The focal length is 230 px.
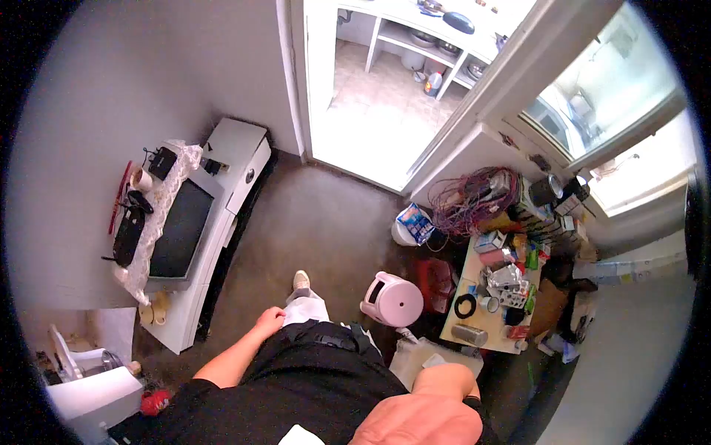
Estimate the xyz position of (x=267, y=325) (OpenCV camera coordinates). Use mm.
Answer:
(-232, 273, 537)

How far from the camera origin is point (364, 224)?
57.95 inches

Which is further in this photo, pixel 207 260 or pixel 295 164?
pixel 295 164

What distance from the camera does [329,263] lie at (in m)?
1.39

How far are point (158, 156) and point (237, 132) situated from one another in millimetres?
629

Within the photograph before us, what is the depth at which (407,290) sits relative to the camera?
3.756 ft

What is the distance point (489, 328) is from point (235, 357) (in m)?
1.07

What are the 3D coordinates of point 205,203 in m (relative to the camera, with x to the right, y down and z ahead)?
(-0.660, -0.088, 0.860)

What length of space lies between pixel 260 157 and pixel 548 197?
146.0 cm

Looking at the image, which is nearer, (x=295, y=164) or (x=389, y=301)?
(x=389, y=301)

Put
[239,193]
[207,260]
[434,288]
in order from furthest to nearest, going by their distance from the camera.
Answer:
[434,288] > [239,193] > [207,260]

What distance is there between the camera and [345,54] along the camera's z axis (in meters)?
1.69

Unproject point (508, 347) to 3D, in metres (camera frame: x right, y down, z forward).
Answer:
(0.813, 0.657, 0.869)

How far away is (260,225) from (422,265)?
1.01 metres

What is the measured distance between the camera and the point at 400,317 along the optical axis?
107.8 centimetres

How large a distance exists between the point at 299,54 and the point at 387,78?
1406mm

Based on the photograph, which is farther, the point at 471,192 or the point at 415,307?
the point at 415,307

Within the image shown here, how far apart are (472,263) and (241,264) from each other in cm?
127.8

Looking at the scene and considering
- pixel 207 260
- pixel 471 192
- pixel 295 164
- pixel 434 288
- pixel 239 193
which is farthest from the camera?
pixel 295 164

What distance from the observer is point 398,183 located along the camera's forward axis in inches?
57.92

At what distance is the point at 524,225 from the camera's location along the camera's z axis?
0.79 metres

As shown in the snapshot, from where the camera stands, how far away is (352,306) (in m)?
1.37

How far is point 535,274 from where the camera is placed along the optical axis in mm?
916
